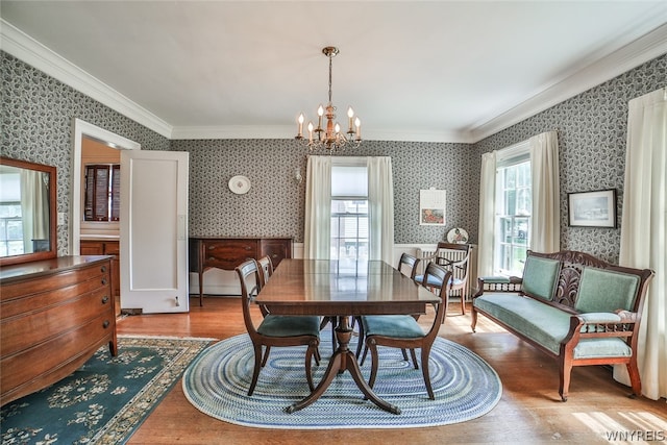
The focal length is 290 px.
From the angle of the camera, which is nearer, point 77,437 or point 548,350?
point 77,437

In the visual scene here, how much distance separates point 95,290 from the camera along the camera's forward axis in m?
2.32

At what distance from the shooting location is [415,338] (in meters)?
1.98

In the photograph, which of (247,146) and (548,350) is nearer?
(548,350)

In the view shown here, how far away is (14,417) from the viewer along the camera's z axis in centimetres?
178

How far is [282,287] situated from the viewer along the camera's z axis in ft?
6.48

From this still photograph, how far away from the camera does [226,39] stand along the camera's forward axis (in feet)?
7.29

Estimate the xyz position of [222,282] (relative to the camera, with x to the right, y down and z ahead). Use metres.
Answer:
(-1.75, 0.95, 4.58)

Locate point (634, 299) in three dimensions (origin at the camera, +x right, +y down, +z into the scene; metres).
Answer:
(2.14, 0.55, 2.07)

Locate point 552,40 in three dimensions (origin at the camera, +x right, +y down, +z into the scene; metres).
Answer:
(1.66, -1.38, 2.20)

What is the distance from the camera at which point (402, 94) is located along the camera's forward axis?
3203mm

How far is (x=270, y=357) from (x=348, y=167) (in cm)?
297

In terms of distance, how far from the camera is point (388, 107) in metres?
3.61

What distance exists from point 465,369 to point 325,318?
1.30 m

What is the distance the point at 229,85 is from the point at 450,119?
9.41ft

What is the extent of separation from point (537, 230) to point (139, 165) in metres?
4.74

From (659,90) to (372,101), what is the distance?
2.34m

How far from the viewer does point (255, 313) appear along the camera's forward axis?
379 centimetres

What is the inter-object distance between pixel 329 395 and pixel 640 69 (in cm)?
340

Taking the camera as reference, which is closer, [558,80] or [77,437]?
[77,437]

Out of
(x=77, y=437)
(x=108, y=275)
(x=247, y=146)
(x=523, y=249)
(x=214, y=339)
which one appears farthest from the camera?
(x=247, y=146)

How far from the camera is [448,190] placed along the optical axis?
15.1 ft

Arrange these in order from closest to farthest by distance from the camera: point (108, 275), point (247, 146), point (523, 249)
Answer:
point (108, 275) < point (523, 249) < point (247, 146)
